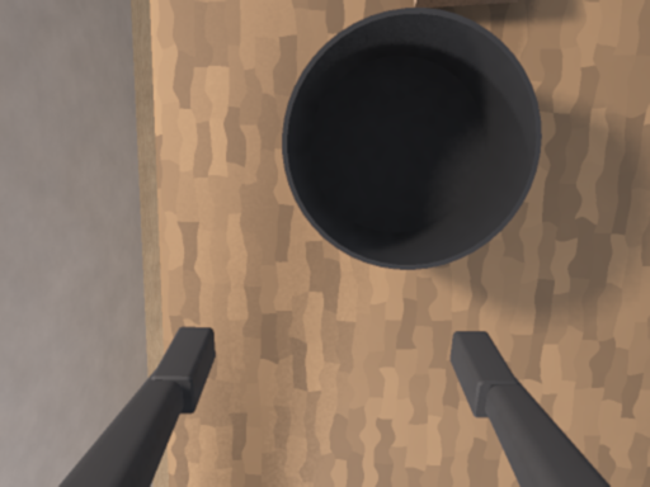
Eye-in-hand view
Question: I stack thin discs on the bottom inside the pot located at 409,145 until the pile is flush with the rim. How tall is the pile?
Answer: 9.0 cm

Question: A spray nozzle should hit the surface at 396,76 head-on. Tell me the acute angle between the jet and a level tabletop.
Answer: 90°

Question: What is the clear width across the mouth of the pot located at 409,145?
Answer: 11.7 cm

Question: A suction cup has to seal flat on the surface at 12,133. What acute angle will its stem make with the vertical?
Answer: 90°

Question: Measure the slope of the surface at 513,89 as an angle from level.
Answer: 90°

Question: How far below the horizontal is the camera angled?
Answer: 79°

